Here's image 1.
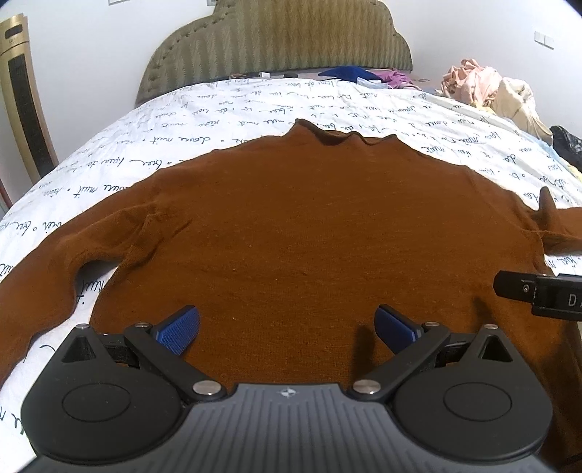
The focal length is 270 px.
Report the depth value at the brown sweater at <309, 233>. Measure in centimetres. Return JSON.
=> {"result_cm": 23}
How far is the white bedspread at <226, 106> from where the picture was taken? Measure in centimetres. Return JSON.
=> {"result_cm": 48}
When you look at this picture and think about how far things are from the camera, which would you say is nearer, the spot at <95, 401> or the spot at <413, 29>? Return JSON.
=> {"result": "spot at <95, 401>"}
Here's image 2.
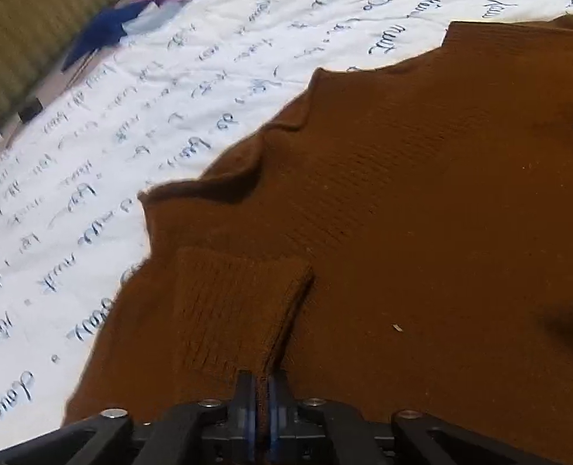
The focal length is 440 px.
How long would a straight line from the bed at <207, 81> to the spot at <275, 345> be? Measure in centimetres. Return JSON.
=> {"result_cm": 30}
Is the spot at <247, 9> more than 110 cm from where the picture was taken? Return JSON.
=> {"result": false}
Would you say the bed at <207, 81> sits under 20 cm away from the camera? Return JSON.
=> {"result": false}
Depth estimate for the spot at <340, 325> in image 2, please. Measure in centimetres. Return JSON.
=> {"result_cm": 17}
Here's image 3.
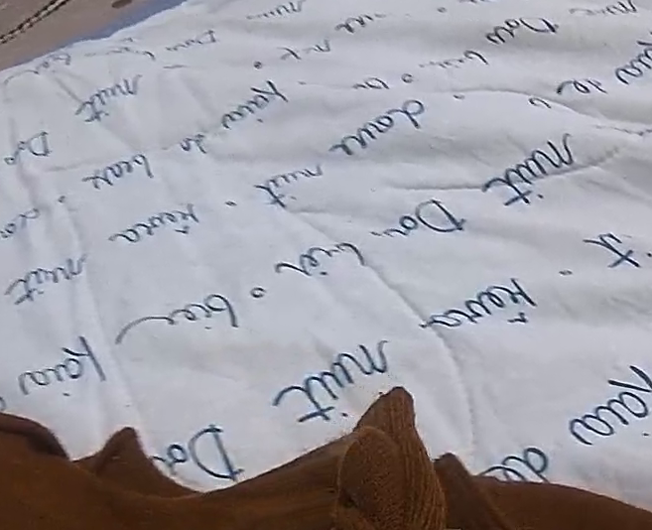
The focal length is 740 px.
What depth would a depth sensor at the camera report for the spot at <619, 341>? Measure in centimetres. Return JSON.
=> {"result_cm": 25}
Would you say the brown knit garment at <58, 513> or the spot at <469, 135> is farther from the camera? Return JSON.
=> {"result": "spot at <469, 135>"}
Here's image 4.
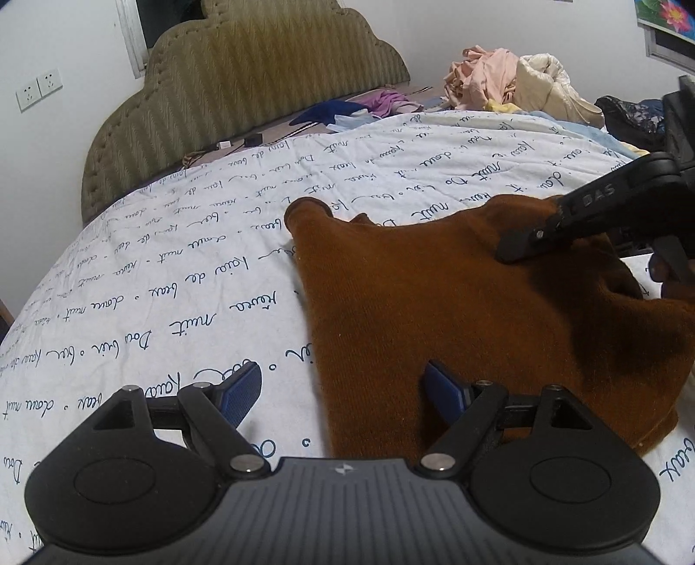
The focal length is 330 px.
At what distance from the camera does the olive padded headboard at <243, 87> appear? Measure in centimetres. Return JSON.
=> {"result_cm": 112}
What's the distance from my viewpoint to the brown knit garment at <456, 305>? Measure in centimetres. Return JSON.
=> {"result_cm": 19}
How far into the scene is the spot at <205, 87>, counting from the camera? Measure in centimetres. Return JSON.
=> {"result_cm": 100}
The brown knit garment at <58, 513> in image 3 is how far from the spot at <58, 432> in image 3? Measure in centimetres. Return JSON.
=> {"result_cm": 6}
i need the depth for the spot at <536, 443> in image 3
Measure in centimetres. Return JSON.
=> {"result_cm": 23}
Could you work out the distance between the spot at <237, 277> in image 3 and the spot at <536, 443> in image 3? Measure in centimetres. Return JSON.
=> {"result_cm": 15}
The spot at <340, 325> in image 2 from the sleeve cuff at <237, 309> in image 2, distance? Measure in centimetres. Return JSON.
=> {"result_cm": 5}
